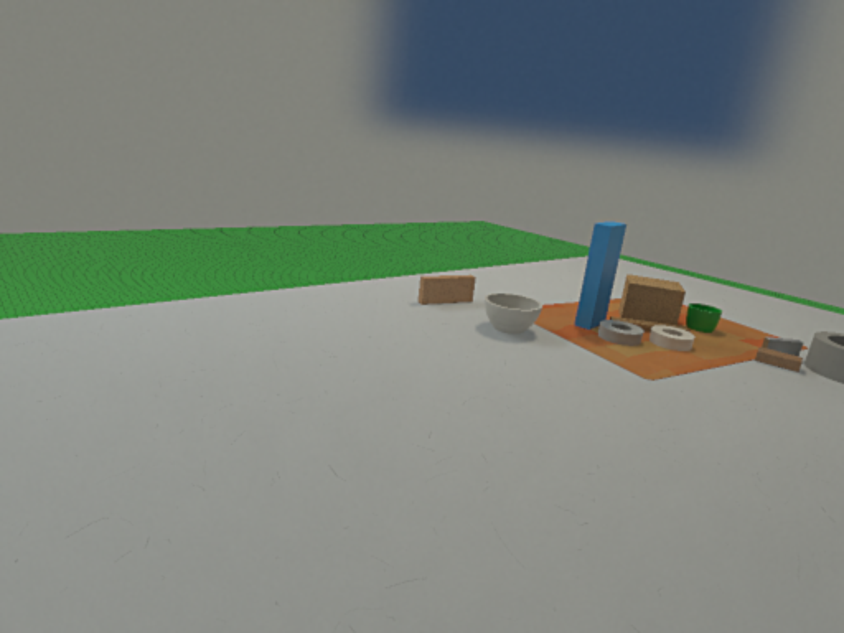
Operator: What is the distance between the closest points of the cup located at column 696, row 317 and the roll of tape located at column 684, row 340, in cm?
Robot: 8.0 centimetres
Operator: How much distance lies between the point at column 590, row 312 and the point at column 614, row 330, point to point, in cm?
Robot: 5.6 centimetres
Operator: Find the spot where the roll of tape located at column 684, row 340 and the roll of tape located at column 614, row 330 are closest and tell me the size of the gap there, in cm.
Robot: 1.7 centimetres
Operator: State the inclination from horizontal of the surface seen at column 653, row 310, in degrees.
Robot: 90°
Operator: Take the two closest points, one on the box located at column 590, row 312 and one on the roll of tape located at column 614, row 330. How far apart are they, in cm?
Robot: 1.4 centimetres
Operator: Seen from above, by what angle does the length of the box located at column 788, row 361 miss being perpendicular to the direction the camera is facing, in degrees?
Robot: 36°
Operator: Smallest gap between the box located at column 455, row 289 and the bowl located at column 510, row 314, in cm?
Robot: 9.1 centimetres
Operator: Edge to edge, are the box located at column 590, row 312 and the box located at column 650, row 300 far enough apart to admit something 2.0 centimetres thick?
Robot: yes
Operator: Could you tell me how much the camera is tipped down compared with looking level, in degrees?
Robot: 18°
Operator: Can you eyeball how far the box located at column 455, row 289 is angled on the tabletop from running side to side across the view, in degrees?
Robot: 27°
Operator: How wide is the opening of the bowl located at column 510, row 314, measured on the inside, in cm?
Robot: 8.2 centimetres
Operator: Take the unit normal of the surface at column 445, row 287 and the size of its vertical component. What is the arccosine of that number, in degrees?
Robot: 89°
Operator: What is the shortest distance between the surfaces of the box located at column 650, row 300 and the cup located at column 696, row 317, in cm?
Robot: 1.8 centimetres
